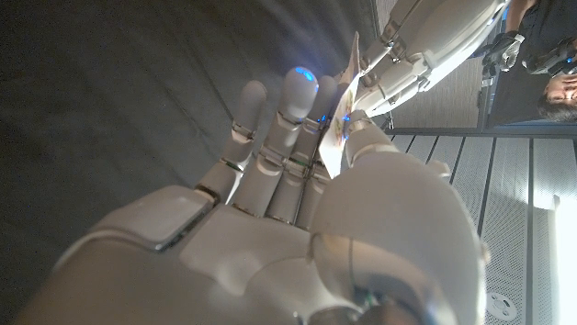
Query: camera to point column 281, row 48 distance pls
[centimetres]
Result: 60.6cm
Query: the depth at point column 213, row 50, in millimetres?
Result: 473mm
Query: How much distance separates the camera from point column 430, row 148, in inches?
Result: 85.4in
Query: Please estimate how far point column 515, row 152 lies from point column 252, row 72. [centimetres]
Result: 241.7cm
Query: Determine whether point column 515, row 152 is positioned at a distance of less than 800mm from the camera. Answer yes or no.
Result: no
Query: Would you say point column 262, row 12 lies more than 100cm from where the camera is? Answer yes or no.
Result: no
